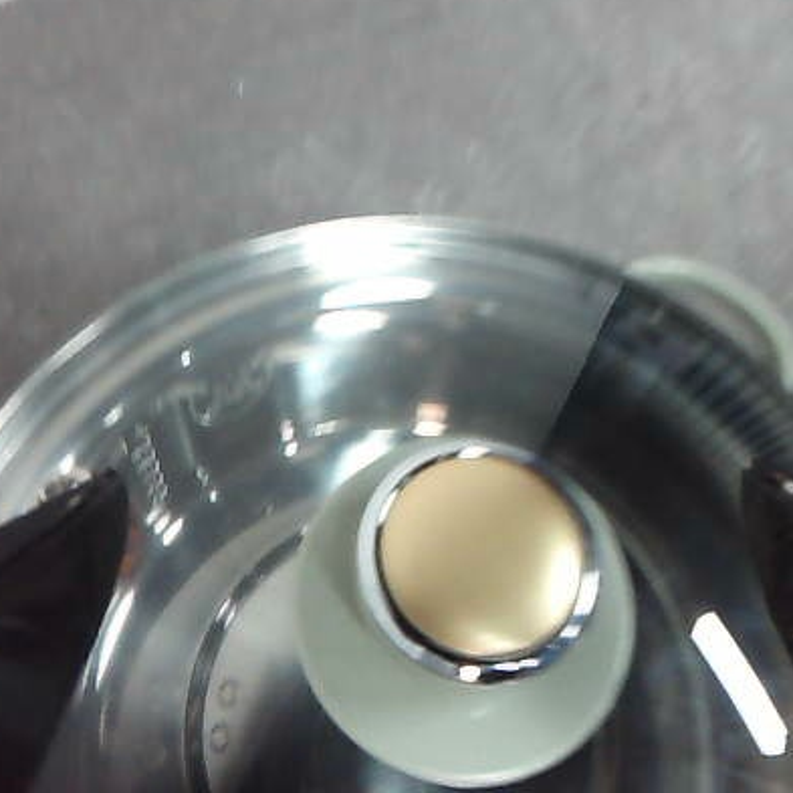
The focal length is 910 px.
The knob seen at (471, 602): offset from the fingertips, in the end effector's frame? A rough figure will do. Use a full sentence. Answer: The fingertips will meet the knob seen at (471, 602) after a gripper-frame move of 1 cm to the right, 4 cm down and 3 cm forward.
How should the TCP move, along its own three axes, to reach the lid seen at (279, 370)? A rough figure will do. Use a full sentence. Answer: In the end effector's own frame, reaching the lid seen at (279, 370) takes a move of 5 cm to the left, 4 cm down and 14 cm forward.
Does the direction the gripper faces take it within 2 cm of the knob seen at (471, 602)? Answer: no
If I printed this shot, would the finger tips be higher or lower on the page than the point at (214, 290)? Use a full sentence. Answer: The finger tips are lower in the shot.
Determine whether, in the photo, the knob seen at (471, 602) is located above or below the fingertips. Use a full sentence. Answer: The knob seen at (471, 602) appears below the fingertips in the photo.
